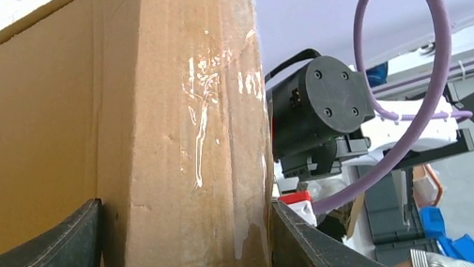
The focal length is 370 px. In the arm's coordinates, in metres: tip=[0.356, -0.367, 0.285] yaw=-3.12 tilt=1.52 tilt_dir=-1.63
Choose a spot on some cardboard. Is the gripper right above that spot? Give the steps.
Cardboard: at (121, 94)
Going straight down, the gripper lands at: (190, 205)
Gap right in the picture ≈ -0.049 m
Gap up in the picture ≈ 0.019 m
Picture right, in the arm's axes = (cos(yaw), sin(yaw)) = (cos(-3.12), sin(-3.12)) = (-1.000, -0.022)
Picture up, in the arm's axes = (-sin(yaw), cos(yaw)) = (0.022, -1.000)
Move = gap right · picture right + gap up · picture up = -0.049 · (-1.000, -0.022) + 0.019 · (0.022, -1.000) = (0.049, -0.018) m
Target = tip + move = (0.356, -0.367) + (0.049, -0.018) = (0.405, -0.385) m
Distance to move = √(0.049² + (-0.018)²) = 0.052 m
Lined up (within 0.02 m)? 0.052 ≥ 0.02, so no
